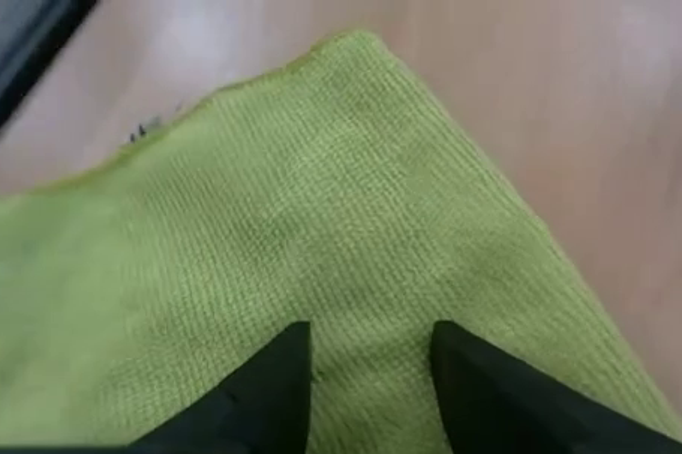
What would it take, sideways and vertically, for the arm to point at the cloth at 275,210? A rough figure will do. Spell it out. Twenty-eight millimetres left / twenty-two millimetres up
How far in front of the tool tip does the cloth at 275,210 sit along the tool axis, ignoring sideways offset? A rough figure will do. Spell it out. Forty-seven millimetres
